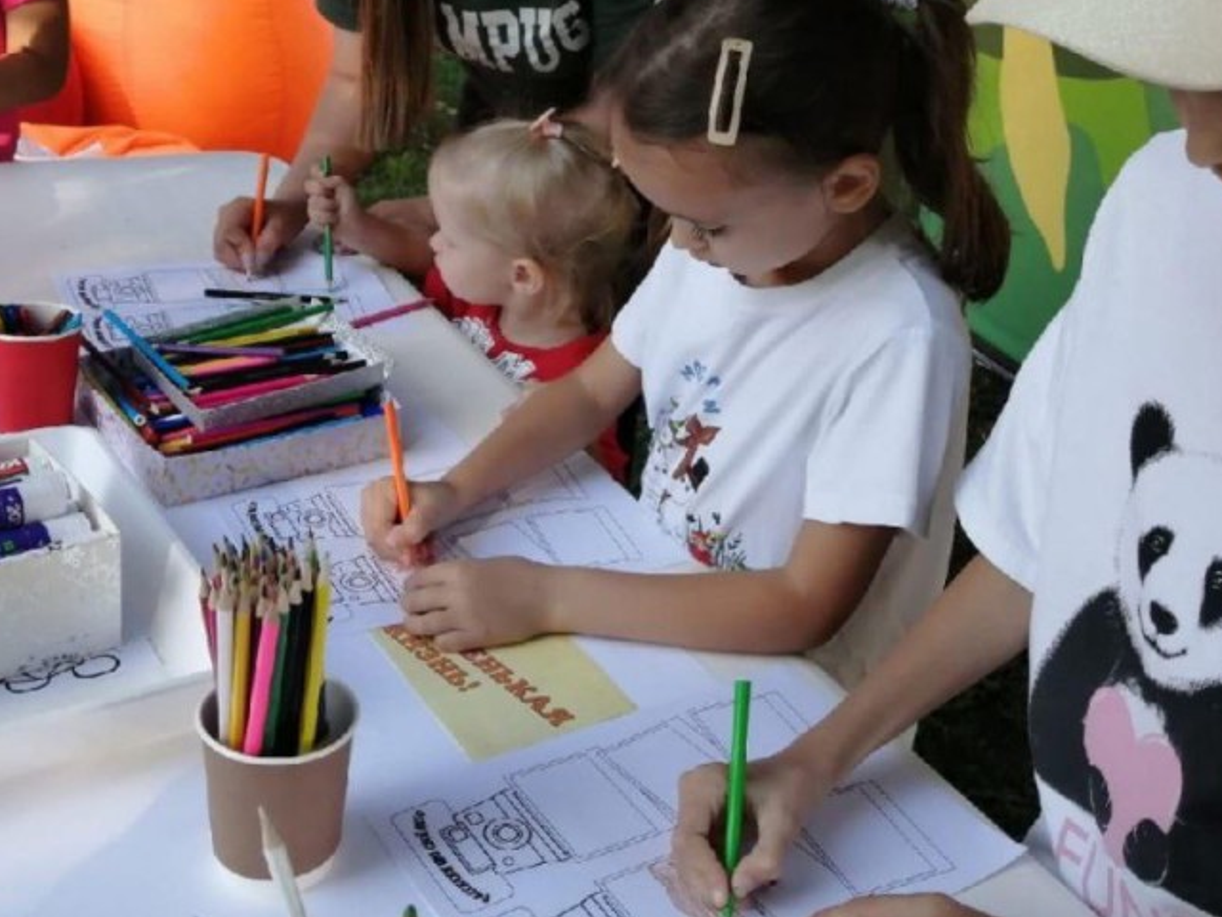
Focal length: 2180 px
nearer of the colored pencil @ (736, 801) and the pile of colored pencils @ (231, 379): the colored pencil
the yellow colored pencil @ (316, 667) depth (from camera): 3.6 feet
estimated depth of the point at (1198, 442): 4.1 feet
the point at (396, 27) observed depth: 6.9 feet
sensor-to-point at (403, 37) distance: 6.9 feet
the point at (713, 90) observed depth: 4.9 feet
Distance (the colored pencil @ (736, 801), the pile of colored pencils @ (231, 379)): 2.0 feet
